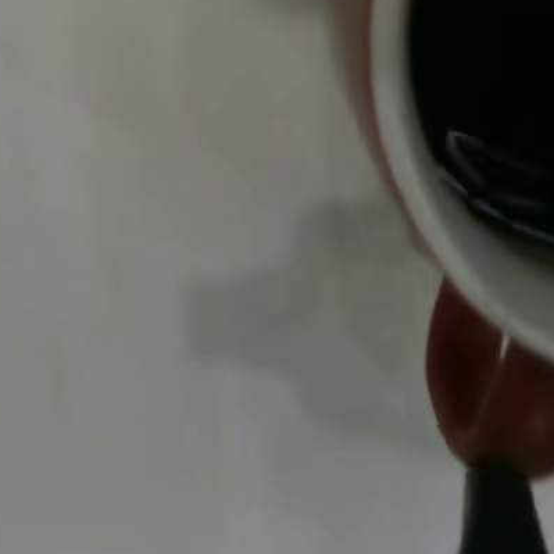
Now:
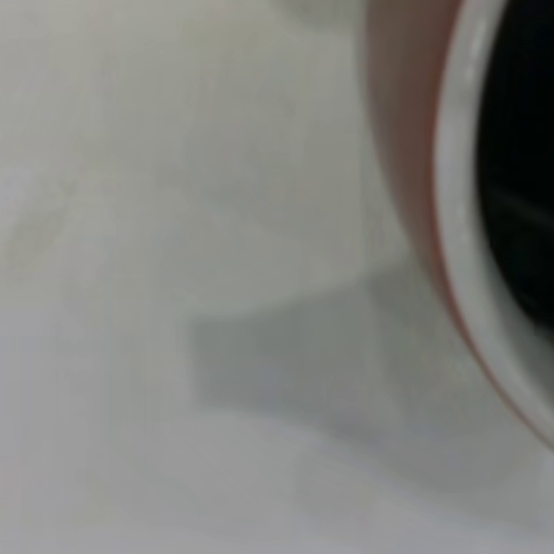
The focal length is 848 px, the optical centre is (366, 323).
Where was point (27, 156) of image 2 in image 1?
out of view
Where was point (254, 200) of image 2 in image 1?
out of view
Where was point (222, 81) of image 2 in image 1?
out of view
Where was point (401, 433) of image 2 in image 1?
out of view
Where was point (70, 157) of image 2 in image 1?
out of view
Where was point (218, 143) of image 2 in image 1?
out of view
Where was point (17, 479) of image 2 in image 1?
out of view
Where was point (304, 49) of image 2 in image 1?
out of view
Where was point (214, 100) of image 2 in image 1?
out of view
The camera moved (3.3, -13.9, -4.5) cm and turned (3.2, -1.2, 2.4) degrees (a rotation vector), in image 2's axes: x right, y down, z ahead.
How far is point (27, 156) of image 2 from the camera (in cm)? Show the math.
Same point in image 1: out of view, so can't triangulate
Estimated depth ≈ 18.3 cm
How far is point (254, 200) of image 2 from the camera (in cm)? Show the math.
Same point in image 1: out of view, so can't triangulate
Estimated depth ≈ 18.5 cm
